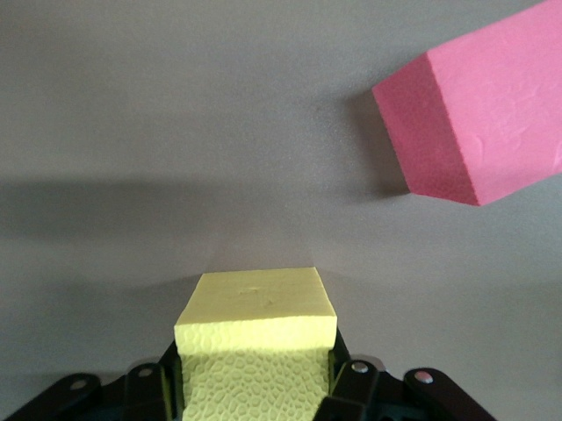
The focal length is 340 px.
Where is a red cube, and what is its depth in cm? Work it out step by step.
Location: (479, 118)
Endpoints: (460, 37), (524, 186)
Size in the image = sqrt((524 - 460)**2 + (186 - 37)**2) = 162 px
Actual size ~ 6.0 cm
Depth = focal length * actual size / size in the image = 340 * 6.0 / 162 = 12.6 cm
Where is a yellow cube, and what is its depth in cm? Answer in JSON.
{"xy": [256, 346], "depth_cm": 12.5}
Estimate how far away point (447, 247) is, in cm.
19.3
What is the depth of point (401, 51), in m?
0.175
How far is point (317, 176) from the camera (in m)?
0.183
